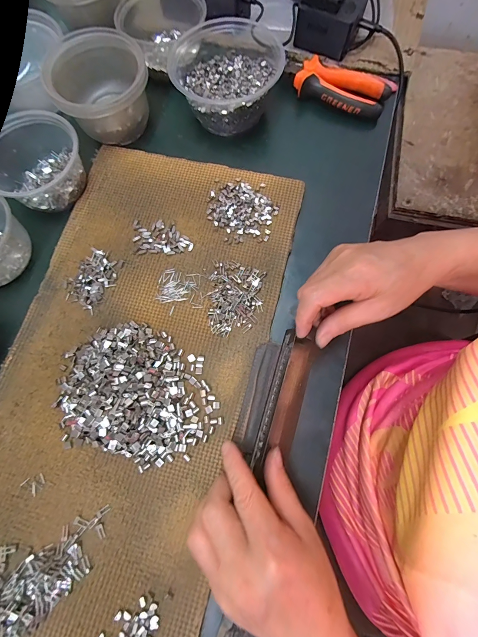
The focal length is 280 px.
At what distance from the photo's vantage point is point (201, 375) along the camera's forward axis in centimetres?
28.6

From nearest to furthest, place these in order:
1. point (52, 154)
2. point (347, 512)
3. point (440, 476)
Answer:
point (440, 476) < point (347, 512) < point (52, 154)

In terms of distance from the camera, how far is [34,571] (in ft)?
0.790

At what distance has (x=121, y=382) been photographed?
269 millimetres

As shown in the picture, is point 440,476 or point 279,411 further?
point 279,411

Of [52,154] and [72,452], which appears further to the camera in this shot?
[52,154]

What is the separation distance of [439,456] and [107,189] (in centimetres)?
42.5

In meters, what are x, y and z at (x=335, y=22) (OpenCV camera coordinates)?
(0.125, -0.384, 0.366)

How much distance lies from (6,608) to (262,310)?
33.9 cm

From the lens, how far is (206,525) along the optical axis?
198 millimetres

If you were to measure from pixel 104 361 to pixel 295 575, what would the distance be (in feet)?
0.754

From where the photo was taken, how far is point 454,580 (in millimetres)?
156

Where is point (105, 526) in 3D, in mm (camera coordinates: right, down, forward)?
(-119, 186, 252)

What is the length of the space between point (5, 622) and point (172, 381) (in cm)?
23.1

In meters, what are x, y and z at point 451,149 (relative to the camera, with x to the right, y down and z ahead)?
(0.292, -0.232, 0.386)

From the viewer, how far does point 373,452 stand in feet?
0.970

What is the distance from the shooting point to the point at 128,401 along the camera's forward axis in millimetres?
264

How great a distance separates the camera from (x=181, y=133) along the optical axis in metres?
0.381

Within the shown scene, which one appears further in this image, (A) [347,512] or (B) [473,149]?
(B) [473,149]

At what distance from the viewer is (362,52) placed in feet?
1.302

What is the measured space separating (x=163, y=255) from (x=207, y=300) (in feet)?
0.253

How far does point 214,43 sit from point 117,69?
15.9 cm

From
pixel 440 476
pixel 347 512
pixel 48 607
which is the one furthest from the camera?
pixel 347 512
